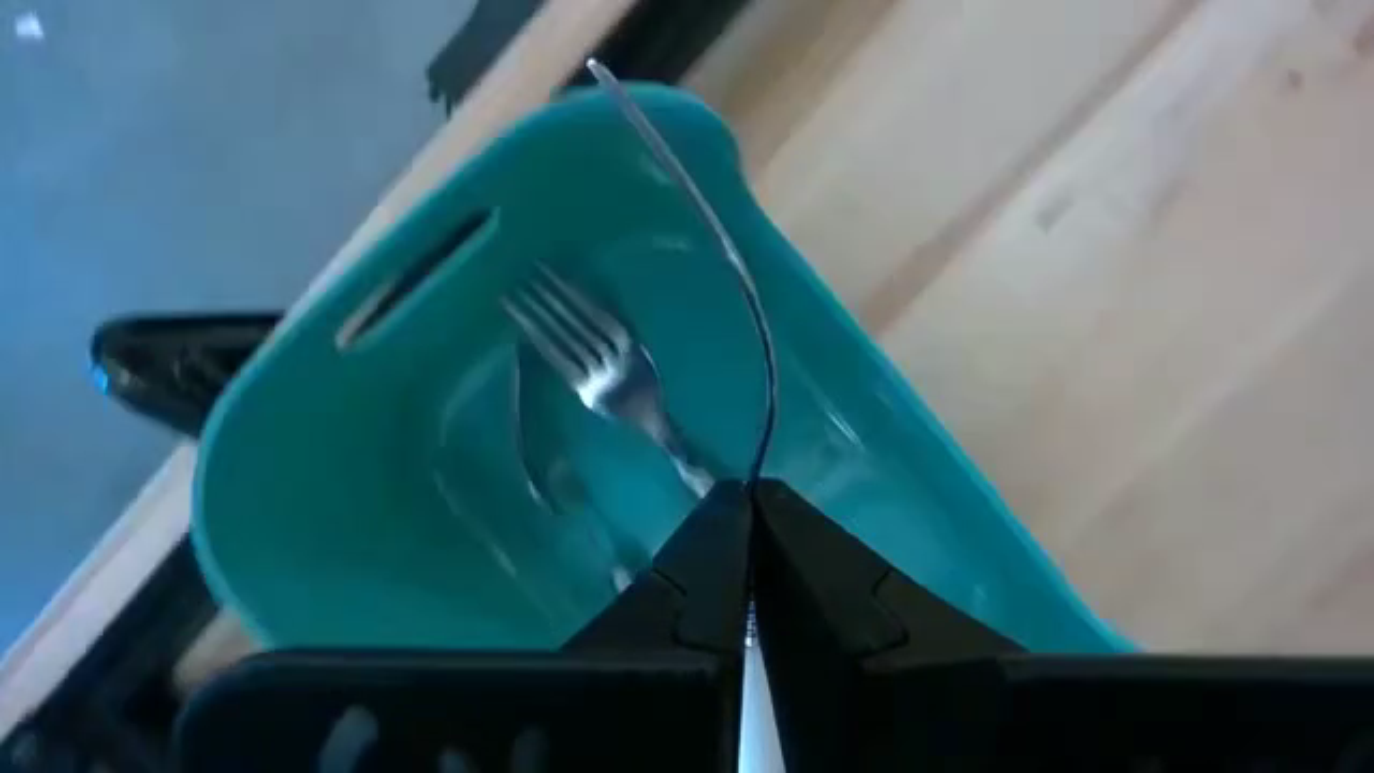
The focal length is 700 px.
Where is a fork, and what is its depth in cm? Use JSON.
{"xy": [574, 331], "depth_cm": 20.1}
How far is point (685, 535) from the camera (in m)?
0.083
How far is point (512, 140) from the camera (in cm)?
13.4
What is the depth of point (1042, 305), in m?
0.206
